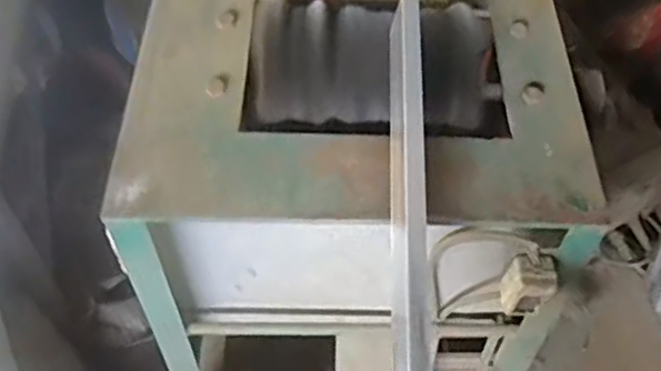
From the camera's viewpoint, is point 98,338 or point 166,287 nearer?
point 166,287

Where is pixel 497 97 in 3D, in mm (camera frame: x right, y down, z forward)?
(224, -118, 951)

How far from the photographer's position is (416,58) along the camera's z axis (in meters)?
0.810

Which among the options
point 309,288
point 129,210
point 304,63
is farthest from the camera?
point 309,288

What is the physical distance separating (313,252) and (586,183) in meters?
0.363

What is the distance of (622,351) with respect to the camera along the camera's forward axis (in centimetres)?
146.0

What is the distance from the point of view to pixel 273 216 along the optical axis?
82.2 cm

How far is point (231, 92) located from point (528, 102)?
0.382 m

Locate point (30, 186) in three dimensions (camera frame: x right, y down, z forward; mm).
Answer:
(-472, 1, 1165)

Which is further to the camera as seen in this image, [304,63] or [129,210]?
[304,63]

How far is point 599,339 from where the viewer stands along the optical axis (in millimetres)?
1468

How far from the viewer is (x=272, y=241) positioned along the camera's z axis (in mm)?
944

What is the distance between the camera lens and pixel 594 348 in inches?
57.46

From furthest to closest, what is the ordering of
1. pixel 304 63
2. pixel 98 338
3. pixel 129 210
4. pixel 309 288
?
pixel 98 338 → pixel 309 288 → pixel 304 63 → pixel 129 210

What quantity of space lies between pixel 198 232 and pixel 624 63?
114.1 centimetres

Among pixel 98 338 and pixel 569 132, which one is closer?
pixel 569 132

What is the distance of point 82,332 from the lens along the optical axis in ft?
4.234

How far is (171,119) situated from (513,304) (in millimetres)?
481

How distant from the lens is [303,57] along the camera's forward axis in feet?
3.009

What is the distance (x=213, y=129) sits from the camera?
2.906 ft

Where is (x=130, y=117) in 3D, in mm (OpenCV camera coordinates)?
(-241, -83, 886)

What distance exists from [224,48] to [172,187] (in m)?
0.230

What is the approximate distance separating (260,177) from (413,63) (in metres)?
0.221
